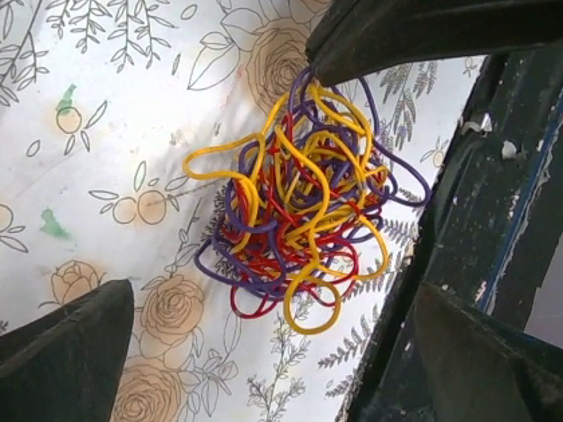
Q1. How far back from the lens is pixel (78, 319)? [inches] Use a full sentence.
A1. From where the picture was taken, pixel (78, 319) is about 4.3 in away.

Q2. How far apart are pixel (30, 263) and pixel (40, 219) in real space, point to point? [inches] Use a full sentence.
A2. The distance separating pixel (30, 263) and pixel (40, 219) is roughly 0.6 in.

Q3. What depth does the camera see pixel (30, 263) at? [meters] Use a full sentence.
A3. In this image, the depth of pixel (30, 263) is roughly 0.174 m.

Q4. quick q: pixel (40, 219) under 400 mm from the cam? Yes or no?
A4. Yes

